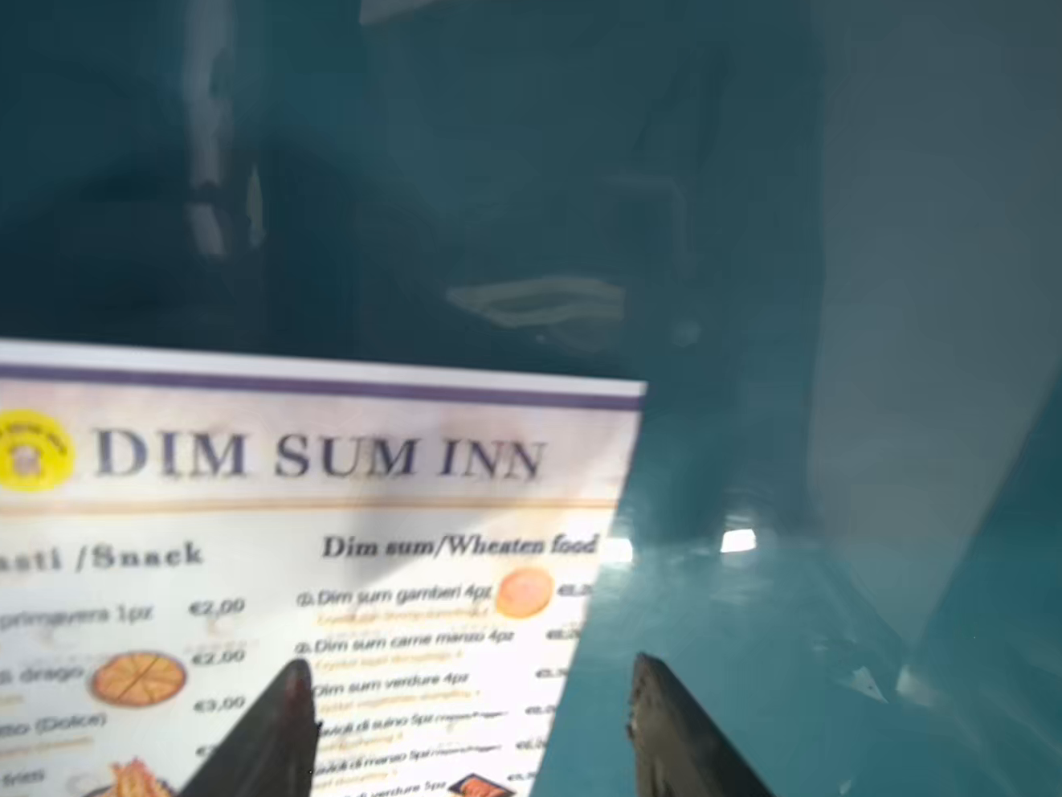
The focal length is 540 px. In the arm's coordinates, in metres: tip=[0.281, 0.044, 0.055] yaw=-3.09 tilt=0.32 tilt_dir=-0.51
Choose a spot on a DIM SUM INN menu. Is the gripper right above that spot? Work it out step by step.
DIM SUM INN menu: pixel (76, 533)
Going straight down, the gripper lands at: (507, 589)
Offset right in the image ~ -0.071 m
Offset up in the image ~ 0.025 m
Image right, in the arm's axes = (cos(yaw), sin(yaw)) = (cos(-3.09), sin(-3.09)) = (-0.999, -0.052)
Image up, in the arm's axes = (-sin(yaw), cos(yaw)) = (0.052, -0.999)
Move = offset right * image right + offset up * image up = -0.071 * (-0.999, -0.052) + 0.025 * (0.052, -0.999) = (0.072, -0.021) m
Target = tip + move = (0.281, 0.044) + (0.072, -0.021) = (0.353, 0.023) m
Distance to move = sqrt(0.072**2 + (-0.021)**2) = 0.075 m
Lined up (within 0.02 m)? 0.075 >= 0.02, so no
